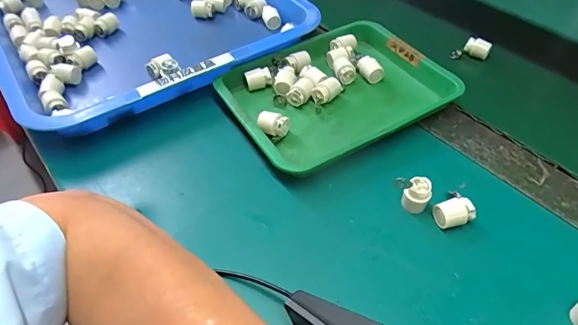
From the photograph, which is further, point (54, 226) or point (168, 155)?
point (168, 155)

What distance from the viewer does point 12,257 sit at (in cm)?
20.6

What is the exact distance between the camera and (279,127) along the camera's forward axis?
380mm

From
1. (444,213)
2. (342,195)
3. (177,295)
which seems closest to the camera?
(177,295)

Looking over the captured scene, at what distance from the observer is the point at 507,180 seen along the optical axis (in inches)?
14.23

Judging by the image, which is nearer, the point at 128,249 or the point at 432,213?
the point at 128,249

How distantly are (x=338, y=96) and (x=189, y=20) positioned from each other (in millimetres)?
249

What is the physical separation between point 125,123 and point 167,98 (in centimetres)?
4.9

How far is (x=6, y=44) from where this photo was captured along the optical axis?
1.602ft

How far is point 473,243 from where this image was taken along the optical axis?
31.8cm

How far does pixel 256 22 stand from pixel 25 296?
0.42 m

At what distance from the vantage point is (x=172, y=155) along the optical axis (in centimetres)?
38.6

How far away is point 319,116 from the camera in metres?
0.41

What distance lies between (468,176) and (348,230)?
0.12 m

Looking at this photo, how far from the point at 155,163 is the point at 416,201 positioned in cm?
23.4

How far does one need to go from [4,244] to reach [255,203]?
0.18 m

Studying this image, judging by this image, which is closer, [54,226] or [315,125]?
[54,226]

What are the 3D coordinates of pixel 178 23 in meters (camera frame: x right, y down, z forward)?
(-0.150, -0.188, 0.552)

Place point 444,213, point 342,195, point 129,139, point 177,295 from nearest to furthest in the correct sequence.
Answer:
point 177,295
point 444,213
point 342,195
point 129,139

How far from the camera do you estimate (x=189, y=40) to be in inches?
21.59

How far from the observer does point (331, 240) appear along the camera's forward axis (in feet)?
1.06

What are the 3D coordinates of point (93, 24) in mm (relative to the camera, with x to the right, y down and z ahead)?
(-239, -169, 498)

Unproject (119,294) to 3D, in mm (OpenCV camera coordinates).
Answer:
(-94, 74, 226)
